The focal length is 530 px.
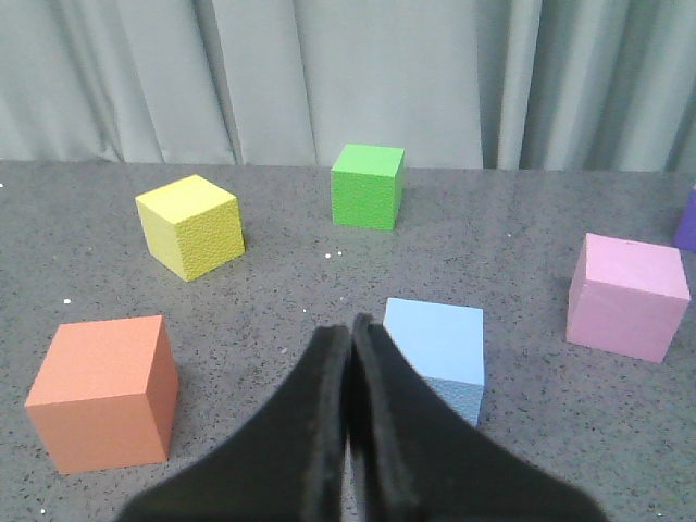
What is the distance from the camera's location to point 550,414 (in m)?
0.341

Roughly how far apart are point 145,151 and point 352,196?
295 millimetres

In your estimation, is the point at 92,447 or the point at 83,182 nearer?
the point at 92,447

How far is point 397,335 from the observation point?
0.318 metres

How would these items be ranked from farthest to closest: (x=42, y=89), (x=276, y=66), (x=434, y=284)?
(x=42, y=89), (x=276, y=66), (x=434, y=284)

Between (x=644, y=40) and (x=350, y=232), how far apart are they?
1.243ft

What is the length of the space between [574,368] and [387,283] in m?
0.156

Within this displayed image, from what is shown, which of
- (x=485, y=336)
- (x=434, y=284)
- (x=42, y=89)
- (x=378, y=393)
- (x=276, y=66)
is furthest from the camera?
(x=42, y=89)

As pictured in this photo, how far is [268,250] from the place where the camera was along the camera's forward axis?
0.494m

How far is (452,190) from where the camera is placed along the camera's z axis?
1.922ft

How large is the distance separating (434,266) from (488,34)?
26.7cm

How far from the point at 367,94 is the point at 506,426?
0.392 meters

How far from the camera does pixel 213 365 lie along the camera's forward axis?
37.8 cm

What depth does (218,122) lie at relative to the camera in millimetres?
614

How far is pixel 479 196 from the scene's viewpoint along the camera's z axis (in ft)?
1.883

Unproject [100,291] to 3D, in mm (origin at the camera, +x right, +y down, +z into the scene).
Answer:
(-207, 46, 447)

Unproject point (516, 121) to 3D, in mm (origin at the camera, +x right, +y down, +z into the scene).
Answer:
(189, -131, 606)

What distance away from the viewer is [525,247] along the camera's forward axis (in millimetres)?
494

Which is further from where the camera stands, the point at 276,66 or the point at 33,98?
the point at 33,98

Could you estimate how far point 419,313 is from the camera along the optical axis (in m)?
0.334

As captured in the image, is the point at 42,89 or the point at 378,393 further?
the point at 42,89

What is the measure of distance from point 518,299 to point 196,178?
299 mm

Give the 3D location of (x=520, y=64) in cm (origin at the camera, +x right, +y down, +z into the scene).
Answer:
(18.2, -18.3, 57.0)
